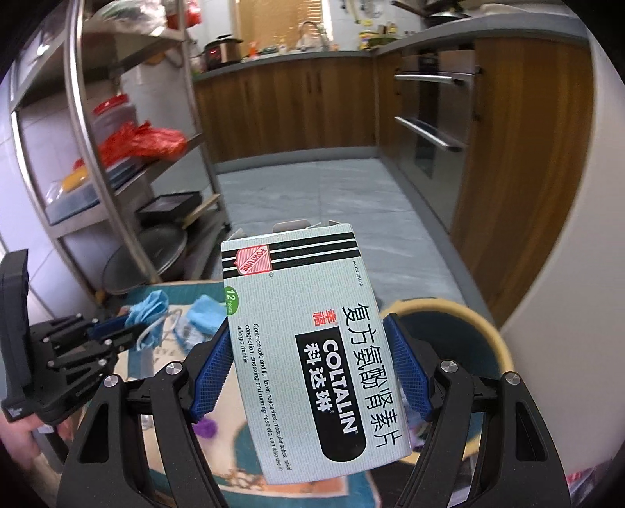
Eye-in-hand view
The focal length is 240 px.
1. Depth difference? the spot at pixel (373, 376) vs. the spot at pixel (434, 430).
0.044 meters
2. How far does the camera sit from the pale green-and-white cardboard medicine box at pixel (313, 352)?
0.095 meters
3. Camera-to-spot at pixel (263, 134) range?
1.471 meters
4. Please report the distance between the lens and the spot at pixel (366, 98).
1.294 meters
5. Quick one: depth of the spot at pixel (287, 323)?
0.100 meters
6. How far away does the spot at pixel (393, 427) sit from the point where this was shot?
0.079 meters
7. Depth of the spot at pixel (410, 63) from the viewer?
0.688 meters
